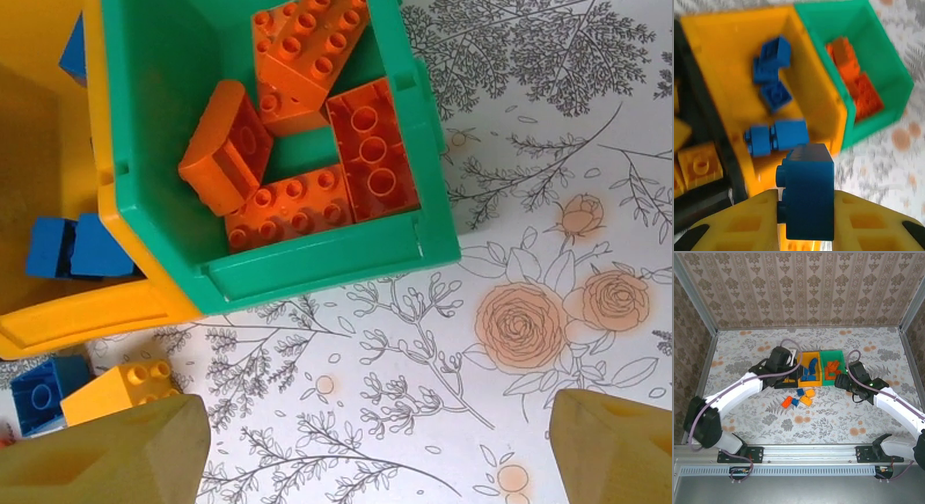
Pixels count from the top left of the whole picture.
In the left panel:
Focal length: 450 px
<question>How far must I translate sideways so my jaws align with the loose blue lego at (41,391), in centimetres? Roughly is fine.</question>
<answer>left: 18 cm</answer>
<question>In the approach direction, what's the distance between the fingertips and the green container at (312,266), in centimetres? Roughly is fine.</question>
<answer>10 cm</answer>
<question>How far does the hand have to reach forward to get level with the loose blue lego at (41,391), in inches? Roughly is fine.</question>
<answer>5 in</answer>
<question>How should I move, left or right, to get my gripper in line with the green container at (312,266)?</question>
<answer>left</answer>
